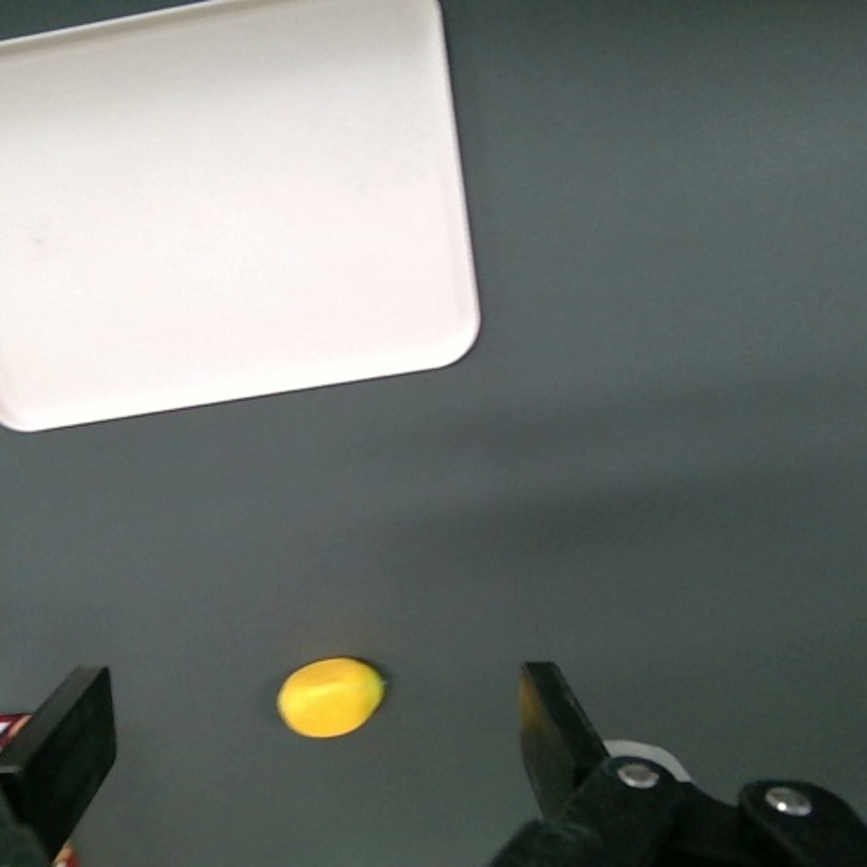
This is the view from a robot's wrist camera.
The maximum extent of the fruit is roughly 9 cm.
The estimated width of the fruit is 6 cm.
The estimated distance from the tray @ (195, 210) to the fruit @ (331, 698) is 38 cm.
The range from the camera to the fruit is 55 cm.
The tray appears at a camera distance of 50 cm.
